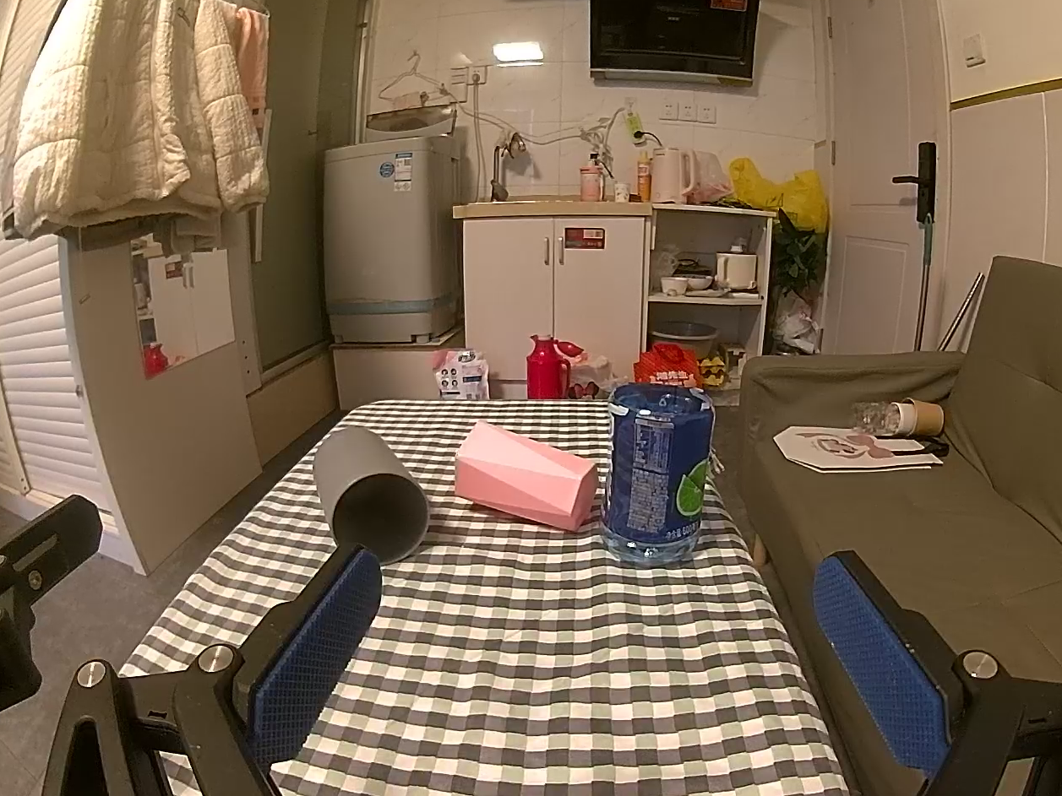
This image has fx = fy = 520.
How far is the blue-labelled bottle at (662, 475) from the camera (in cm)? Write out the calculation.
Actual size ≈ 6.3 cm
Edge pixels: (608, 473), (707, 478)
Size in pixels = √((707 - 608)² + (478 - 473)²) = 99 px
Depth = focal length × actual size / size in pixels = 520 × 6.3 / 99 = 33.1 cm
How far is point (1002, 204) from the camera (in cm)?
92.4
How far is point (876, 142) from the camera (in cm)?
153.4
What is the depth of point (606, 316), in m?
1.97
